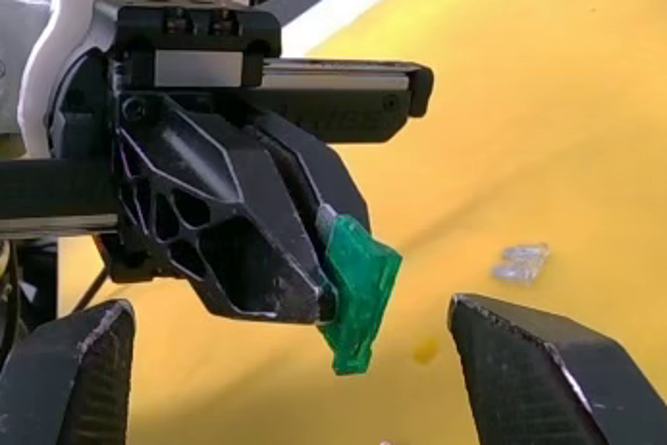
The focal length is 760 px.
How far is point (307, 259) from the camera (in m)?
0.10
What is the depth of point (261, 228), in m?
0.11
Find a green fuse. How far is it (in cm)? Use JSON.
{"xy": [359, 295], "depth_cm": 10.0}
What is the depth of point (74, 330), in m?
0.08
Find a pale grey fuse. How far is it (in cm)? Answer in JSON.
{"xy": [521, 264], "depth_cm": 31.6}
